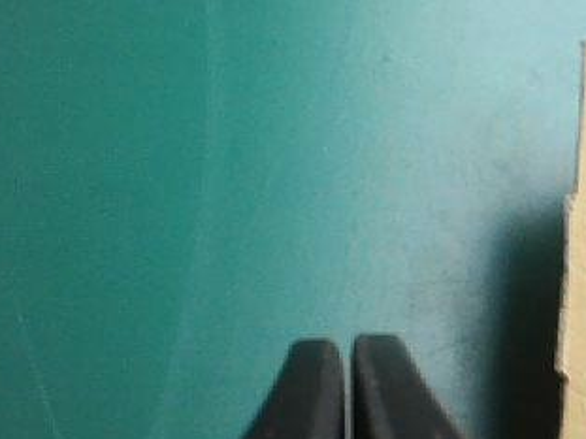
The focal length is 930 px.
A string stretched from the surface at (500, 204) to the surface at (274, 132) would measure 9.4 cm.
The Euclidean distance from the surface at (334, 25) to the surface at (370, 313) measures 12.6 cm.
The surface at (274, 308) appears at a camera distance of 34.9 cm.
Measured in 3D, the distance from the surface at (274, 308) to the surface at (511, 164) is 11.1 cm.
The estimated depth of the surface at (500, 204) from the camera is 36.3 cm.
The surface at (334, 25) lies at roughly 39.0 cm from the camera.
